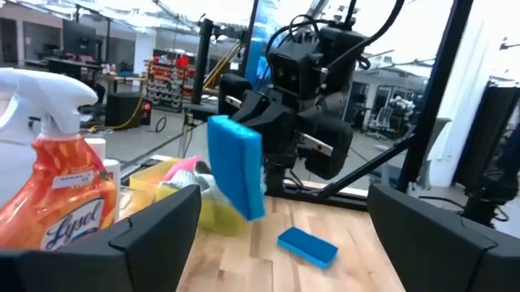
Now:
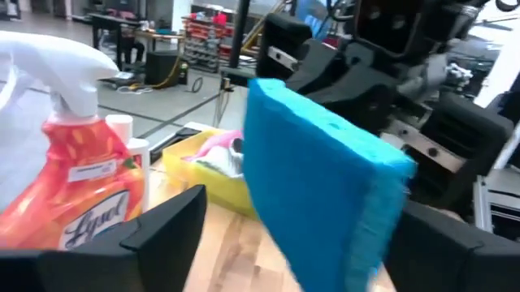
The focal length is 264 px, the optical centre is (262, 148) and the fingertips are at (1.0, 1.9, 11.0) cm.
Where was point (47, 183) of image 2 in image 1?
[33, 190]
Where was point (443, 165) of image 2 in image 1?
[325, 153]
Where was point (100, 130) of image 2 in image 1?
[81, 146]
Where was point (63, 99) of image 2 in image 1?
[53, 119]
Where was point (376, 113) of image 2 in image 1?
[286, 129]
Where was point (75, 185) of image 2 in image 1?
[58, 191]
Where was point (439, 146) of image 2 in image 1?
[321, 143]
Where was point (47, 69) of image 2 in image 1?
[43, 95]
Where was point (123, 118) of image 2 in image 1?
[97, 141]
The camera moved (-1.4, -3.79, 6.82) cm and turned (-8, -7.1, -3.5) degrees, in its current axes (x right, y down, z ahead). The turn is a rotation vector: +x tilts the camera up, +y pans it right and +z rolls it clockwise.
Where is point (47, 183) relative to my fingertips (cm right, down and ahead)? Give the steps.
In image 1: (33, 190)
Lens distortion: small
Corrected for the turn = (33, 190) rotated by (8, 7.1, 3.5) degrees = (86, 139)
Shift in y = 139 - 183 = -44 px
Pixels from centre = 139 - 148 = -9 px
Depth = (focal length × move down - pixels from centre × move ahead) / shift = (264 × (-3.79) - (-9) × 6.82) / (-44) = (-1000.56 - (-61.38)) / (-44) = -939.18 / (-44) = 21.3 cm
Right of the camera ≈ -17.6 cm
Down from the camera ≈ 2.9 cm
From the fingertips = (right, down, depth) - fingertips = (-17.6, 2.9, 21.3) - (1.0, 1.9, 11.0) = (-18.6, 1.0, 10.3) cm
Would the fingertips close on that exact spot? no
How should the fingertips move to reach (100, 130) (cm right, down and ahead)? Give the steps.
In image 1: (81, 146)
Lens distortion: small
Corrected for the turn = (81, 146) rotated by (8, 7.1, 3.5) degrees = (125, 101)
Shift in y = 101 - 130 = -29 px
Pixels from centre = 101 - 148 = -47 px
Depth = (focal length × move down - pixels from centre × move ahead) / shift = (264 × (-3.79) - (-47) × 6.82) / (-29) = (-1000.56 - (-320.54)) / (-29) = -680.02 / (-29) = 23.4 cm
Right of the camera = (x - centre x) × depth / focal length = (100 - 262) × 23.4 / 264 = -14.4 cm
Down from the camera = (y - centre y) × depth / focal length = (130 - 148) × 23.4 / 264 = -1.6 cm
From the fingertips = (right, down, depth) - fingertips = (-14.4, -1.6, 23.4) - (1.0, 1.9, 11.0) = (-15.4, -3.5, 12.4) cm
Would the fingertips close on that exact spot? no
